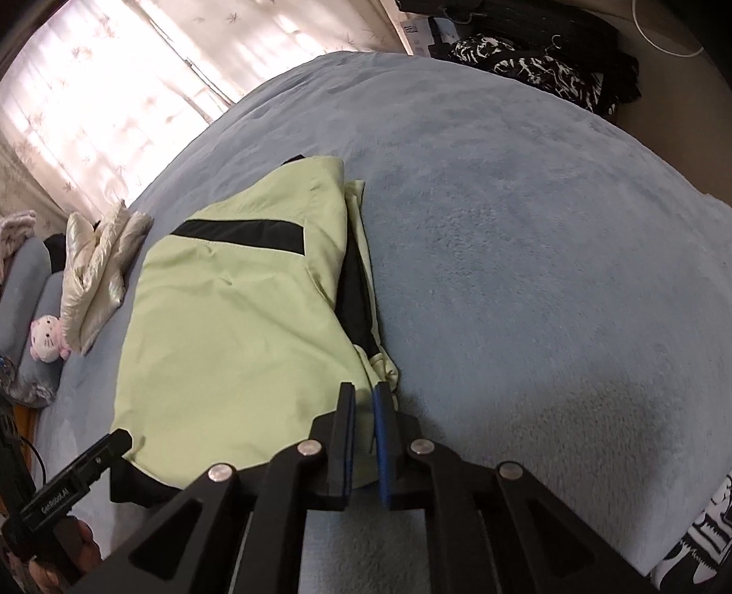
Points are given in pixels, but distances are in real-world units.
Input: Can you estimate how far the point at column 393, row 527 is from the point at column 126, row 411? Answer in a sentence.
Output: The direct distance between the point at column 126, row 411 and the point at column 393, row 527 works out to 22.5 cm.
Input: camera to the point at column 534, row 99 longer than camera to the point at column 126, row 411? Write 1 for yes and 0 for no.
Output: 1
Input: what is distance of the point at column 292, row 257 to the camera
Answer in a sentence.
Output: From the viewpoint of this photo, the point at column 292, row 257 is 18.2 cm away.
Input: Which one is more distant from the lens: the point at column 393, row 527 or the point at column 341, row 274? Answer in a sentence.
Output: Of the point at column 393, row 527 and the point at column 341, row 274, the more remote from the camera is the point at column 341, row 274.
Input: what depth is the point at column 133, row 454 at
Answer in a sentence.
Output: The point at column 133, row 454 has a depth from the camera of 14.6 cm.
